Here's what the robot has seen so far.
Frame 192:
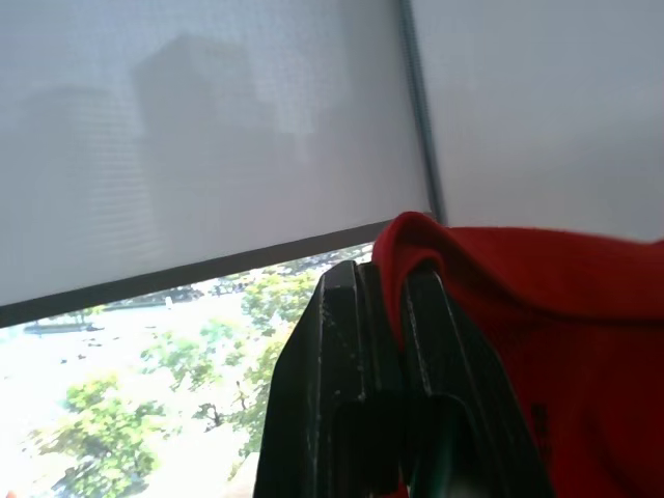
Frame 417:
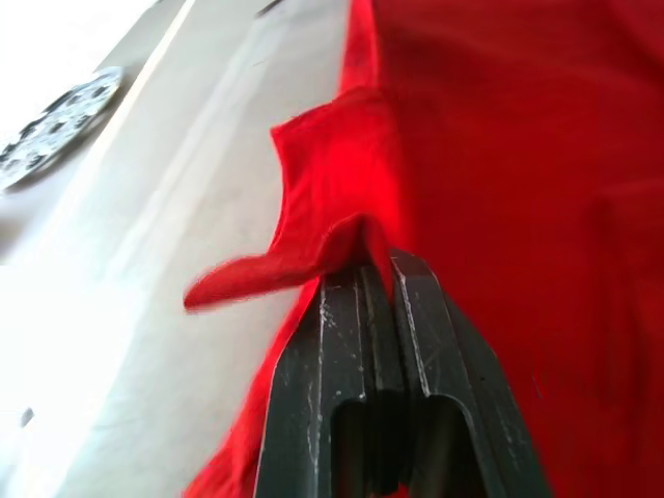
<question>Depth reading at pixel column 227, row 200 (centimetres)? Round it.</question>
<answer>25cm</answer>
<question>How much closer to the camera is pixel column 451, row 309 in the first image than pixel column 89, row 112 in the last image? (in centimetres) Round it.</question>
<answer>39cm</answer>
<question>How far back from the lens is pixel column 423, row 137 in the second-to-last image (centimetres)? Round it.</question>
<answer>92cm</answer>
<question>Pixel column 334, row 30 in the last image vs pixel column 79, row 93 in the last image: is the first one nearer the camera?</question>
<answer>yes</answer>
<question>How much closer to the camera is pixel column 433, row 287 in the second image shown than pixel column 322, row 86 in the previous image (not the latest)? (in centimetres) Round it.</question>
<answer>73cm</answer>
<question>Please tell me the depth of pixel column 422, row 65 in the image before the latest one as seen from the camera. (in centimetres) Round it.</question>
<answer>89cm</answer>
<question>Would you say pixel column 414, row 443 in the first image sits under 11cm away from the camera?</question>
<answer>yes</answer>
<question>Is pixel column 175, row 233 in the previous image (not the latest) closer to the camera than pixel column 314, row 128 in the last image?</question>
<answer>no</answer>
